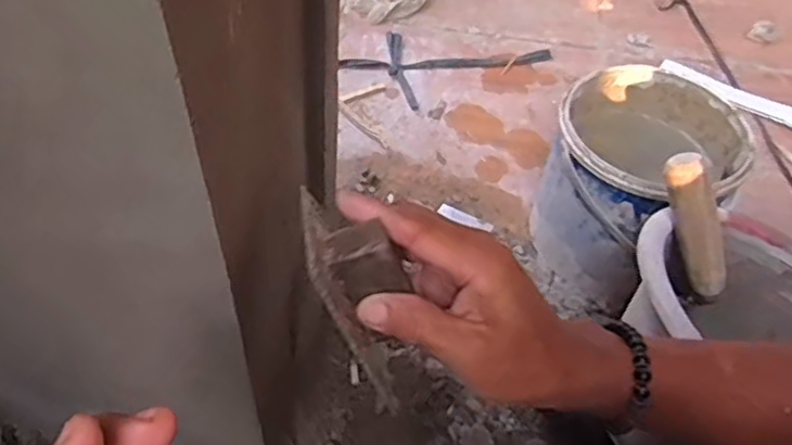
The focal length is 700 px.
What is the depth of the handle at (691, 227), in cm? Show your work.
Edges: (683, 152), (712, 300)
Actual size: about 12.3 cm
Apparent size = sqrt((712 - 683)^2 + (300 - 152)^2) = 151 px
Distance = focal length * actual size / apparent size = 700 * 12.3 / 151 = 57.0 cm
